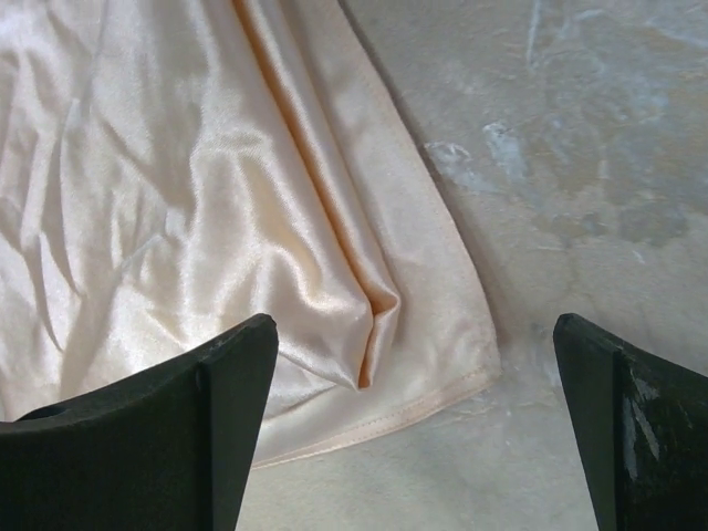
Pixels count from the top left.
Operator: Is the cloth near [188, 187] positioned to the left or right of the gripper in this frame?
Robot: left
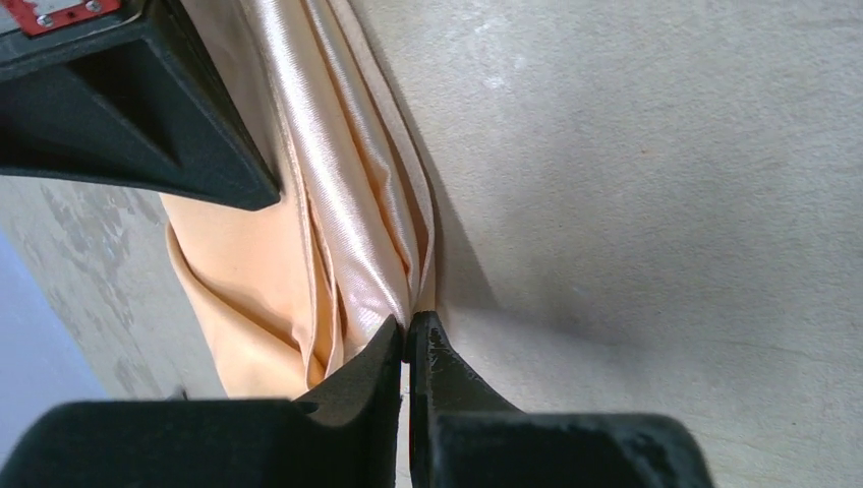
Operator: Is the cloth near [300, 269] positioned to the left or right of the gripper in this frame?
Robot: left
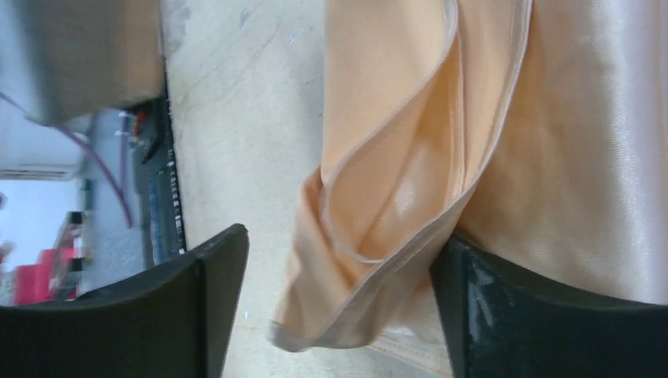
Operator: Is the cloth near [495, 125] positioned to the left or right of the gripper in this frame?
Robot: right
